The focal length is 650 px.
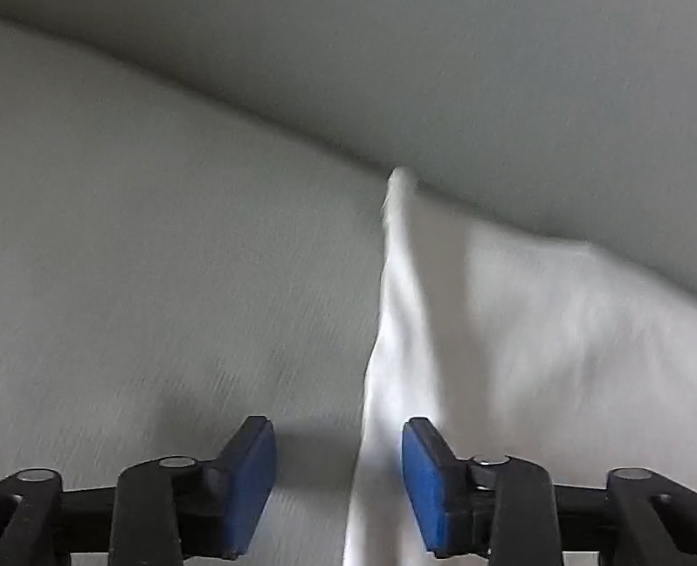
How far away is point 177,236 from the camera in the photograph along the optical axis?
199mm

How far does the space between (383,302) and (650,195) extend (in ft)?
0.46

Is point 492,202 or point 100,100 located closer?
point 100,100

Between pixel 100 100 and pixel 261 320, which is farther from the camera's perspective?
pixel 100 100

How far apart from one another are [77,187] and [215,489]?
0.13 m

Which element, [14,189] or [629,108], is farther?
[629,108]

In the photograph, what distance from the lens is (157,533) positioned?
80mm

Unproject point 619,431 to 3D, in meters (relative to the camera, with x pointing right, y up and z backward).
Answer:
(0.097, -0.053, -0.217)

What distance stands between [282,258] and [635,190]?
159 millimetres

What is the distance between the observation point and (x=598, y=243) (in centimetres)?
27.4

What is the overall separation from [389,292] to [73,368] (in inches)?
4.04

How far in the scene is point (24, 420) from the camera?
0.486 feet

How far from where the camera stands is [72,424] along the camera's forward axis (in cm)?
15.3

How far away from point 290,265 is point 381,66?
0.09m

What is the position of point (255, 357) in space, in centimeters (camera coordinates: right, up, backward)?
(-2.6, -2.1, -18.5)

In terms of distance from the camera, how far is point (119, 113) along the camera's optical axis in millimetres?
221

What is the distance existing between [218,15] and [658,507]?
221mm

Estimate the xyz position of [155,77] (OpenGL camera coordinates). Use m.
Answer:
(-0.076, 0.081, -0.243)

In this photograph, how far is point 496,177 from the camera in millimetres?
262

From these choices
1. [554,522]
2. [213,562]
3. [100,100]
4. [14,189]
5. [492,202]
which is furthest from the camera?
[492,202]

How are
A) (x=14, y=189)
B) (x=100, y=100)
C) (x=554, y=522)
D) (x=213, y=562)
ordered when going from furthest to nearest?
(x=100, y=100), (x=14, y=189), (x=213, y=562), (x=554, y=522)

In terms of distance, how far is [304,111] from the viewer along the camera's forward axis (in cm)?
25.0

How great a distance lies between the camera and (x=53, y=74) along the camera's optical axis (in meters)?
0.22
